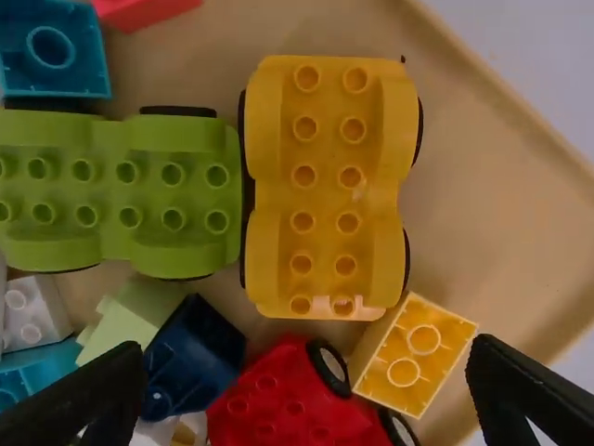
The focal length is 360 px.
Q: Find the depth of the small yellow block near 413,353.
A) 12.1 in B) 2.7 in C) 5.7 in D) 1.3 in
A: C
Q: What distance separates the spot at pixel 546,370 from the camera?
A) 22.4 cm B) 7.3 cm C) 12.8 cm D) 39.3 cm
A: B
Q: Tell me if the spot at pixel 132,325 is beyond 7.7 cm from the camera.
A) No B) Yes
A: B
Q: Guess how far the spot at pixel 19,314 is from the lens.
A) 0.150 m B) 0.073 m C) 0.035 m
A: A
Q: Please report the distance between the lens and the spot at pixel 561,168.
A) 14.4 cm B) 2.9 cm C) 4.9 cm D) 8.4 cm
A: A
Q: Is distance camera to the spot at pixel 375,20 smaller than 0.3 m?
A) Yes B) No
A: A
